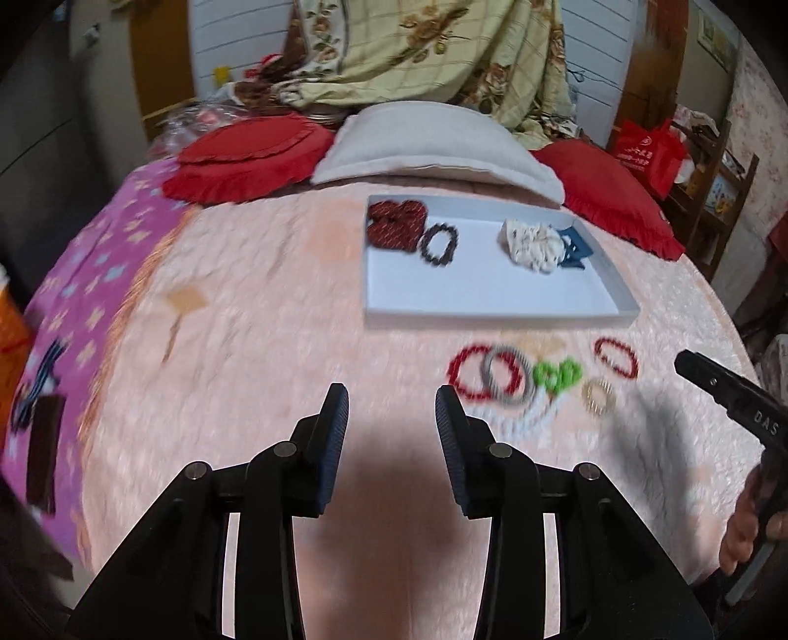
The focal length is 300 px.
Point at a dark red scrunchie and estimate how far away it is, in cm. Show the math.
Pixel: (396, 224)
Opposite edges: (368, 224), (424, 227)
Span in pixels = sqrt((424 - 368)^2 + (227 - 224)^2) = 56 px
Physical span ≈ 6.7 cm
Distance = focal length * physical span / span in pixels = 300 * 6.7 / 56 = 35.9 cm
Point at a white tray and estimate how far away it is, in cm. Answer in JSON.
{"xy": [492, 300], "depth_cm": 31.2}
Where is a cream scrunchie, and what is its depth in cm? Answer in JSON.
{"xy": [532, 243], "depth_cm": 34.3}
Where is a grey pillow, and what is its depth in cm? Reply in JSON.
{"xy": [434, 143], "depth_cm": 41.9}
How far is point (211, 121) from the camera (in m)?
0.665
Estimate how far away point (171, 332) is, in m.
0.268
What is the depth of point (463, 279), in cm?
33.0
